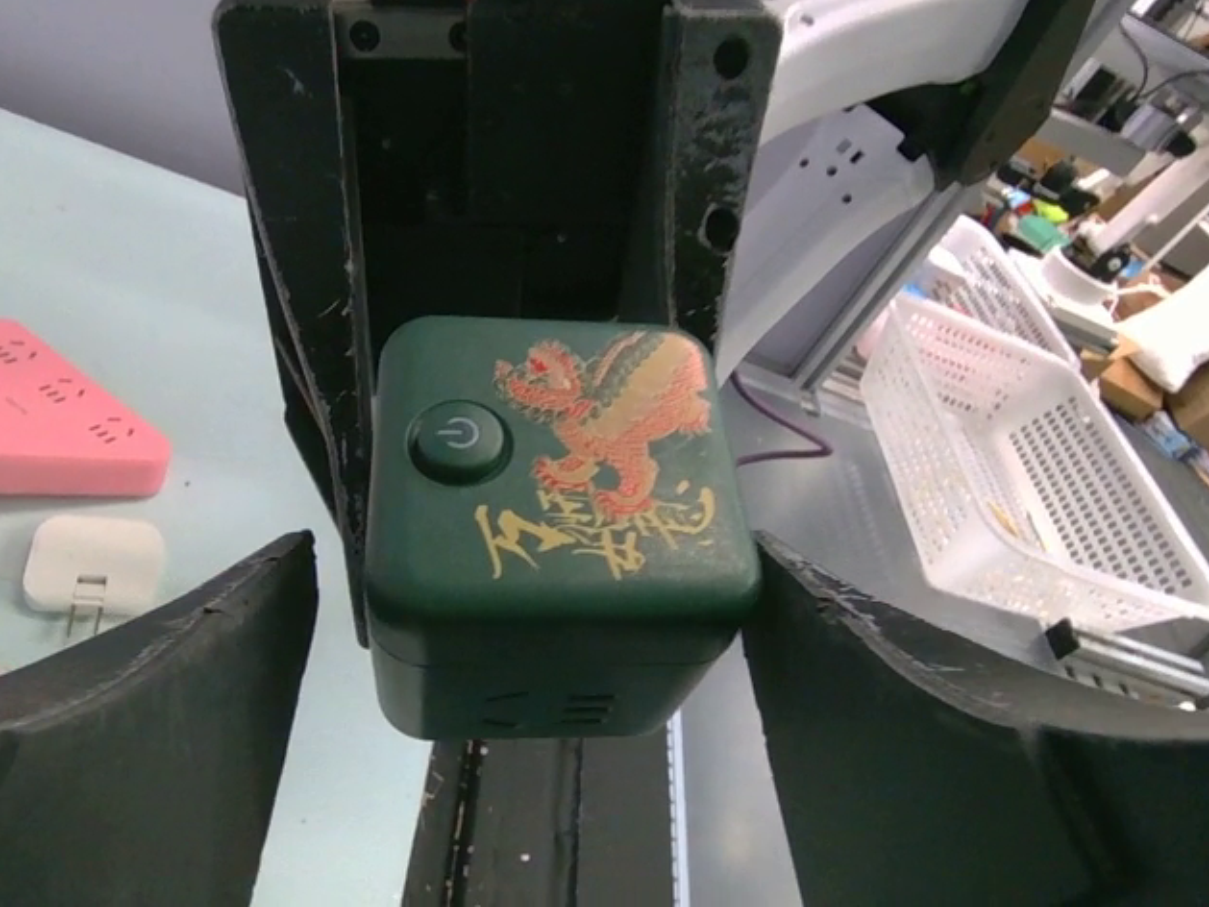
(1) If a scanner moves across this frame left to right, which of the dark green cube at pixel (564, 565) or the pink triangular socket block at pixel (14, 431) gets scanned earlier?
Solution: the pink triangular socket block
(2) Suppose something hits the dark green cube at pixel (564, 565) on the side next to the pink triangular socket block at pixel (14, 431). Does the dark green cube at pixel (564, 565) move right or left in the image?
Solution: right
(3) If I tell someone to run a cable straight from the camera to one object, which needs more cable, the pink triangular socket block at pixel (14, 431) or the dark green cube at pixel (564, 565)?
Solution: the pink triangular socket block
